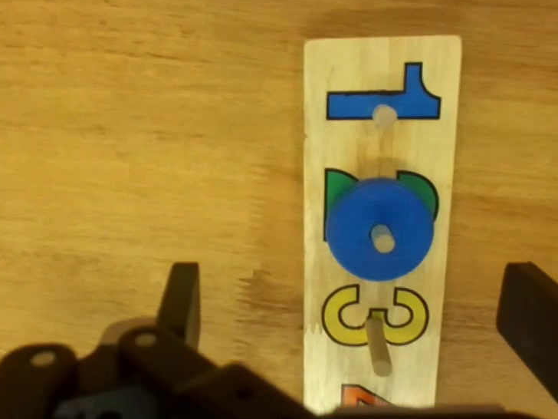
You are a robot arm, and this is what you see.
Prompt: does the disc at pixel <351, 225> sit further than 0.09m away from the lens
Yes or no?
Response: yes

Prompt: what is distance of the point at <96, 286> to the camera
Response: ~0.24m

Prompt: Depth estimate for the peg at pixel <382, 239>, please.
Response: ~0.20m

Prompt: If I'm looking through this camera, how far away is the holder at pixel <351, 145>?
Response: ~0.21m

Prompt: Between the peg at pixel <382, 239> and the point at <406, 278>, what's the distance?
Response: ~0.03m

